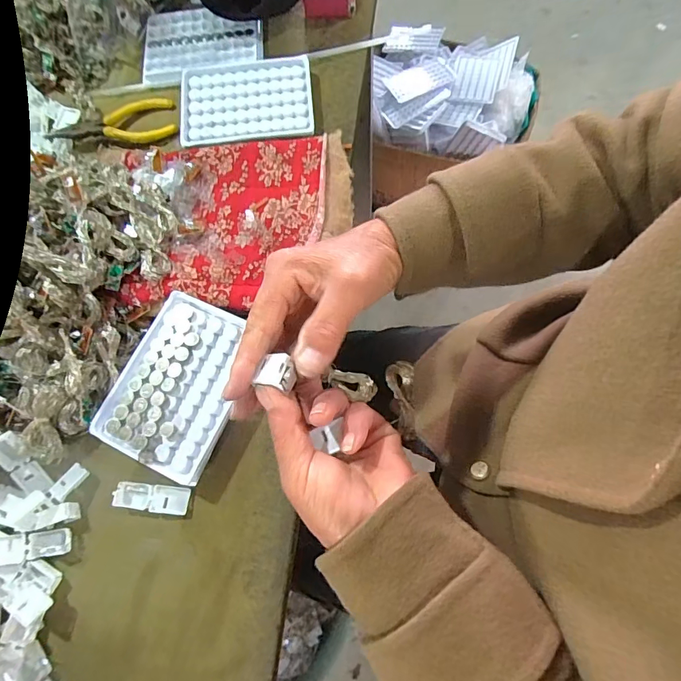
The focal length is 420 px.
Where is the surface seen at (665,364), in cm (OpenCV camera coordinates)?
(14.4, 1.1, 18.9)

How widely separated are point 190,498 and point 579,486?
0.869 feet

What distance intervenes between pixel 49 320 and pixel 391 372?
0.873 ft

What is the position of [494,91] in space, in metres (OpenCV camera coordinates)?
(0.308, -0.498, 0.848)

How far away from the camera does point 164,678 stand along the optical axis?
28.9cm

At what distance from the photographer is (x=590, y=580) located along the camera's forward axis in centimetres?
20.9

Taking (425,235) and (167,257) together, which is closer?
(425,235)

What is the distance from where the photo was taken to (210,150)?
393 millimetres

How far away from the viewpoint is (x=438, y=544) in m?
0.227

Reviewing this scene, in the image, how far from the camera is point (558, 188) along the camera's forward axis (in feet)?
0.909

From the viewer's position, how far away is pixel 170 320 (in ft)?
1.130

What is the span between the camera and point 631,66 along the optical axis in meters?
1.223

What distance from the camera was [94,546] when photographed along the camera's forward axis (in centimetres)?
31.9

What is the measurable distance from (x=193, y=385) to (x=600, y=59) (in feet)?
5.133

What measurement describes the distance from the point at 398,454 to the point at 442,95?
83.6 centimetres

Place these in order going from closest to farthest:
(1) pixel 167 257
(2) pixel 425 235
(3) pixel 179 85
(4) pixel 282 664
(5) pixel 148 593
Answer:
(2) pixel 425 235
(5) pixel 148 593
(1) pixel 167 257
(3) pixel 179 85
(4) pixel 282 664

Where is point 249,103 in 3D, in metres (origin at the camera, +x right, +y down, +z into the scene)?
(-0.089, -0.233, 0.417)

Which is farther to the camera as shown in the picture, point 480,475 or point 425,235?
point 480,475

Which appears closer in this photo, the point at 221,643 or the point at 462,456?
the point at 221,643

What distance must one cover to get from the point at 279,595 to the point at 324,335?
19.6cm

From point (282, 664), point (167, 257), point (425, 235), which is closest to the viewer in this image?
point (425, 235)

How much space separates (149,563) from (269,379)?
18.6 cm

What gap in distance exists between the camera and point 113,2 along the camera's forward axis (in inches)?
17.55
